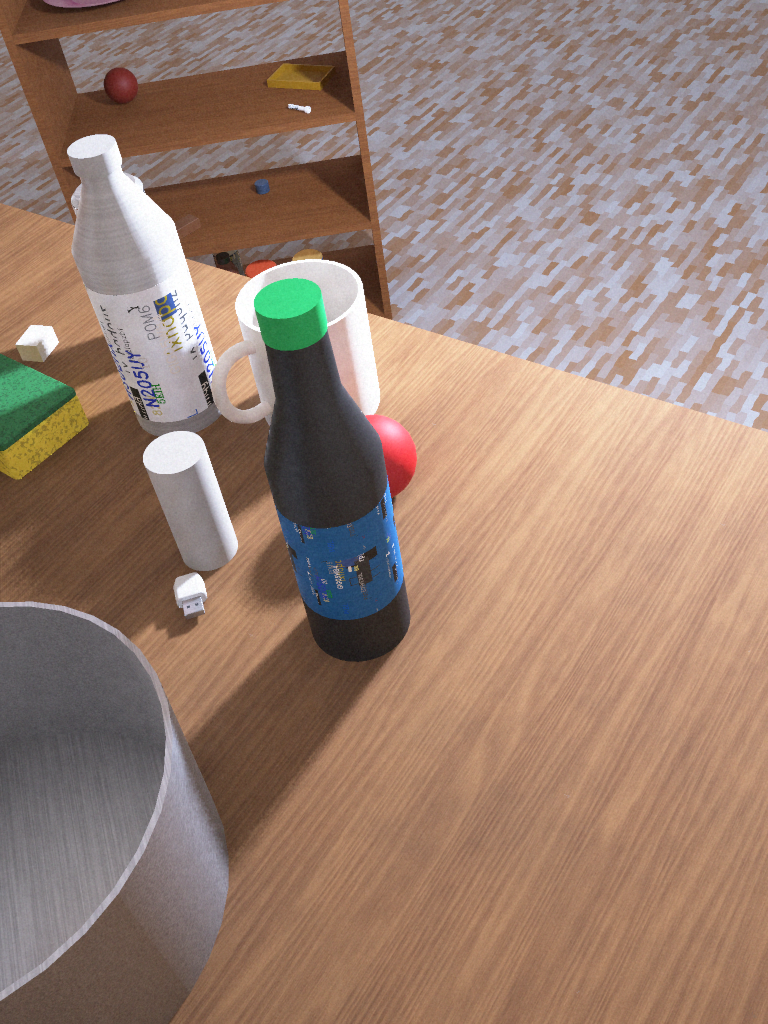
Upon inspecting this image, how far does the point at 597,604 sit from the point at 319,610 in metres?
0.164

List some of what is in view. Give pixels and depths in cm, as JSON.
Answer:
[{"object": "block", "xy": [37, 343], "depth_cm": 81.9}]

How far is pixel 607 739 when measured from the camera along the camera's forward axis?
1.745ft

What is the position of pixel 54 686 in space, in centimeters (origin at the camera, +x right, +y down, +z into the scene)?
(-17.6, 9.3, 53.9)

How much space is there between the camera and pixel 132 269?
64.1 cm

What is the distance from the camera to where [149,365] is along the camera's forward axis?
2.278 feet

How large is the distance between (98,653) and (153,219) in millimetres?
293

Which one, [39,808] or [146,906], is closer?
[146,906]

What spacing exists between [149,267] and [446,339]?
242 mm

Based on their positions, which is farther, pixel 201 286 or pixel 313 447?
pixel 201 286

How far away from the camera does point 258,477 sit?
2.304 feet

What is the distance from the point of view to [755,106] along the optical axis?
2667 mm

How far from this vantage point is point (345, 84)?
1964 mm

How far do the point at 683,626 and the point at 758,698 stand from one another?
0.058m

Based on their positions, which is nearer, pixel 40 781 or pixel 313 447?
pixel 313 447

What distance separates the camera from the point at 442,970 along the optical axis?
462 millimetres

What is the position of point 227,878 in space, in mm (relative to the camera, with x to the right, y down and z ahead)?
(-78, 182, 503)

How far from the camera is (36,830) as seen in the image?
0.531 meters
